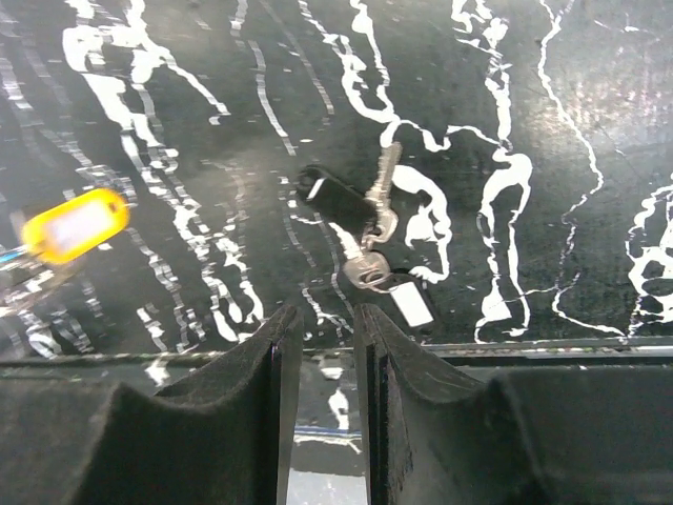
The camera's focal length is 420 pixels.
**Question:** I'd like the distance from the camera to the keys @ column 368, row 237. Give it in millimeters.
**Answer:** It's about 221 millimeters away.

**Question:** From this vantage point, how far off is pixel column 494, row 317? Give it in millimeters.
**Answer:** Pixel column 494, row 317 sits about 227 millimeters away.

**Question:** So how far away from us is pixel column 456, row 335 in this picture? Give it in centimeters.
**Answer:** Close to 24.0 centimeters.

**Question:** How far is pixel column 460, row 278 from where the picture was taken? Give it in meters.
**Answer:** About 0.220 meters.

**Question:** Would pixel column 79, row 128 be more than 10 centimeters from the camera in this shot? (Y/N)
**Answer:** Y.

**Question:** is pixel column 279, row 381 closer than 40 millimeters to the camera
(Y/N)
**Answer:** N.

